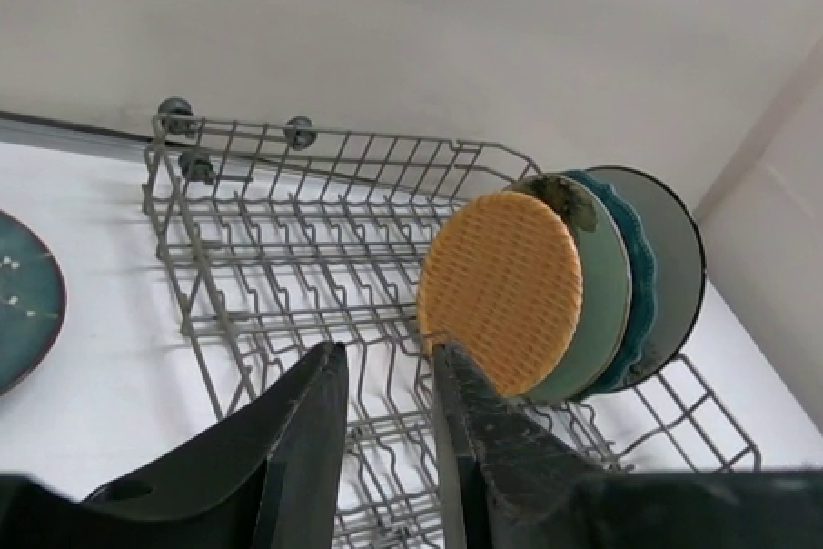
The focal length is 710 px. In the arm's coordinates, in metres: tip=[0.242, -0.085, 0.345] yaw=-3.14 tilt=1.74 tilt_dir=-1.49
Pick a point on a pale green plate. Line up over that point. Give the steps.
Pale green plate: pixel (604, 260)
Spot straight below the gripper: below the image
Gap right in the image ≈ 0.242 m
Gap up in the image ≈ 0.337 m
Image right, in the arm's axes = (cos(yaw), sin(yaw)) = (cos(-3.14), sin(-3.14)) = (-1.000, -0.002)
Image up, in the arm's axes = (-sin(yaw), cos(yaw)) = (0.002, -1.000)
Move = gap right · image right + gap up · image up = 0.242 · (-1.000, -0.002) + 0.337 · (0.002, -1.000) = (-0.241, -0.337) m
Target = tip + move = (0.242, -0.085) + (-0.241, -0.337) = (0.001, -0.422) m
Distance to move = √((-0.241)² + (-0.337)²) = 0.414 m
Lined up before the move (within 0.02 m)? 0.414 ≥ 0.02, so no
